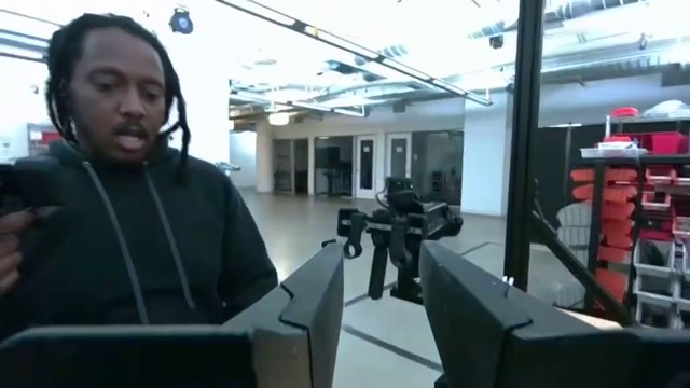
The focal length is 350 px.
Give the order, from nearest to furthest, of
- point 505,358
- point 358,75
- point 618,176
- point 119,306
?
point 505,358, point 119,306, point 618,176, point 358,75

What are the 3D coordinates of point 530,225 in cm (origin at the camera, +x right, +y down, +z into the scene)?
(34.1, 5.6, 64.6)

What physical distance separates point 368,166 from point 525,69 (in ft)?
16.915

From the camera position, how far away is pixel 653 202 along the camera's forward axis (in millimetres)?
2236

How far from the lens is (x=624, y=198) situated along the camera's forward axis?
2.293 m

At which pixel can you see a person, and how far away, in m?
(128,216), 0.574 m

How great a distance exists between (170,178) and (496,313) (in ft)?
2.217

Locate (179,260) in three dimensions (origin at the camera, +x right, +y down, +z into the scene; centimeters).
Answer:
(-29.2, 11.2, 60.4)

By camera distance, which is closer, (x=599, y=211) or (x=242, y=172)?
(x=599, y=211)

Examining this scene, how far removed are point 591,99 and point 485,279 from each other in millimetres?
6133

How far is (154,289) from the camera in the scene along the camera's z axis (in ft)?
1.881

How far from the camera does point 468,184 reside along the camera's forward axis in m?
5.777

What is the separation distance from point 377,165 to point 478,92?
199.0 centimetres

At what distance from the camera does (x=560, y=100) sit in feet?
16.477

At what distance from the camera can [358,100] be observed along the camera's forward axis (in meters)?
5.638

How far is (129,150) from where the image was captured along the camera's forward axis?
583 mm

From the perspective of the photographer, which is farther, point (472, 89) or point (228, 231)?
point (472, 89)

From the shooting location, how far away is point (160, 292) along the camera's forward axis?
0.580m
